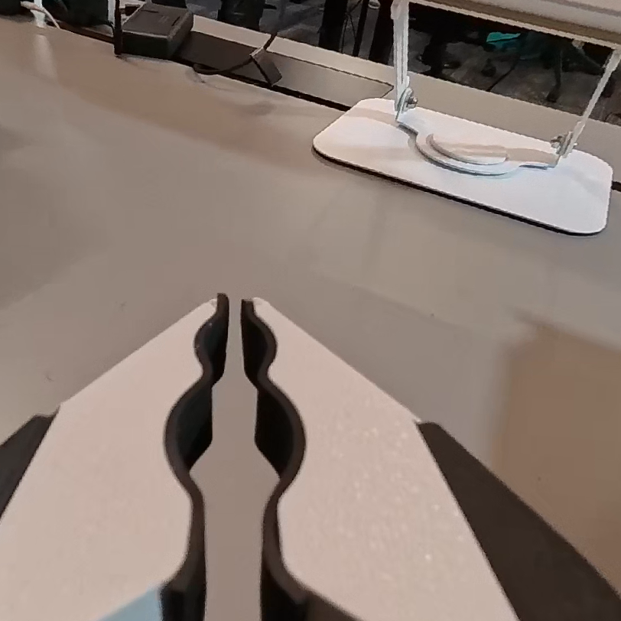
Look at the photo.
### which of the spot at pixel [576, 385] and the spot at pixel [309, 248] does the camera see from farther away
Reply in plain English.
Of the spot at pixel [576, 385] and the spot at pixel [309, 248], the one farther from the camera is the spot at pixel [309, 248].

### Is the camera closer to the spot at pixel [81, 511] than to the grey laminate worktable at [60, 193]? (yes/no)
yes

### Checking: how far is the grey laminate worktable at [60, 193] from the spot at pixel [81, 511]? Reply in plain English.
The grey laminate worktable at [60, 193] and the spot at pixel [81, 511] sit about 35.7 cm from each other.

### Could you tell me how far apart the spot at pixel [597, 373] and the spot at pixel [309, 248] really are? Reply in plain English.
As the crow flies, the spot at pixel [597, 373] to the spot at pixel [309, 248] is 17.2 cm.

